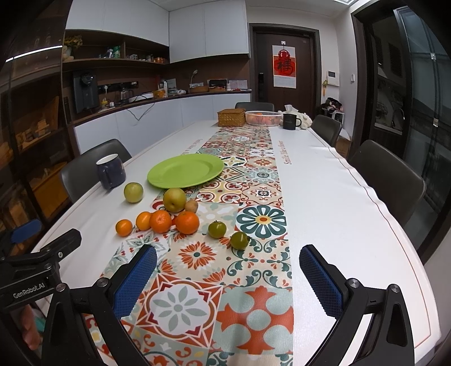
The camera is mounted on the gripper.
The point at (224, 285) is 0 mm above the table.
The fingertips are 112 mm off the table.
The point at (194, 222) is 25 mm above the table.
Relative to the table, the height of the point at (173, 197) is 38 mm.
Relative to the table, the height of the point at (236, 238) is 21 mm.
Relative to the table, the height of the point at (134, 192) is 31 mm.
